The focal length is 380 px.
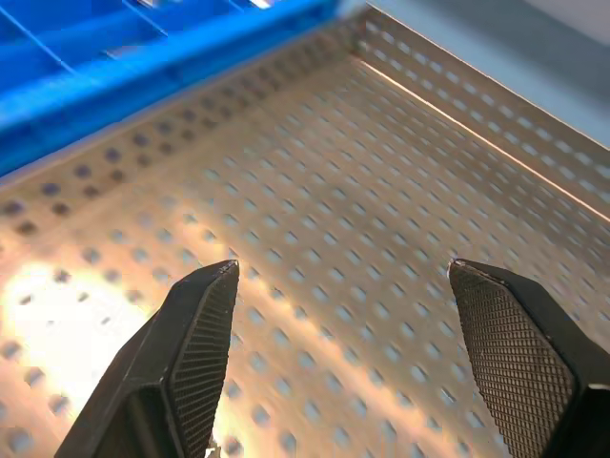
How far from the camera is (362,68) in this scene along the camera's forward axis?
0.37 meters

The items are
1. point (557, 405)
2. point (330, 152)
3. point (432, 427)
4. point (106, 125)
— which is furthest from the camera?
point (330, 152)

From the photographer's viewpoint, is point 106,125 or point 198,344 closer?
point 198,344

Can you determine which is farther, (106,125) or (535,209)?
(535,209)

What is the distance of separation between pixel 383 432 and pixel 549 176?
28.6 centimetres

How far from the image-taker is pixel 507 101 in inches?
13.29

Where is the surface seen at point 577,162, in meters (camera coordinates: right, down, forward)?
(0.246, -0.059, 0.330)

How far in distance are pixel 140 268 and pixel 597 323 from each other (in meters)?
0.32

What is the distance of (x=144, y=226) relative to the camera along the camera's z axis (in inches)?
9.12

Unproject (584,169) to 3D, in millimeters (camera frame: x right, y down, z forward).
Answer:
(252, -53, 329)

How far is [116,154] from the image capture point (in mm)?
246

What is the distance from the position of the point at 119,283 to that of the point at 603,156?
1.288 feet

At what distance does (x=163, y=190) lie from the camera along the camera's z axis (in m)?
0.25

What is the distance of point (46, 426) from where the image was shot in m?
0.17

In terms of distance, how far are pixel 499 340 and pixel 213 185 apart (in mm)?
214

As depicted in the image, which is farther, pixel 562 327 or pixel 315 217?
pixel 315 217

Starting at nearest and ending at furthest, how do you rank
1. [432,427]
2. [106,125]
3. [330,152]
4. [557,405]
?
[557,405]
[432,427]
[106,125]
[330,152]

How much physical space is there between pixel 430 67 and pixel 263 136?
183mm

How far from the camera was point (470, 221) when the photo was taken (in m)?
0.30

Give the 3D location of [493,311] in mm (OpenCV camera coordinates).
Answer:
(42, 18, 80)

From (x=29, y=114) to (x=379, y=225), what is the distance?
0.748 ft

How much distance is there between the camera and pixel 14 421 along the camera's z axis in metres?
0.17

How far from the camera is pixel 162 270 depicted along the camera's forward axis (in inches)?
8.68
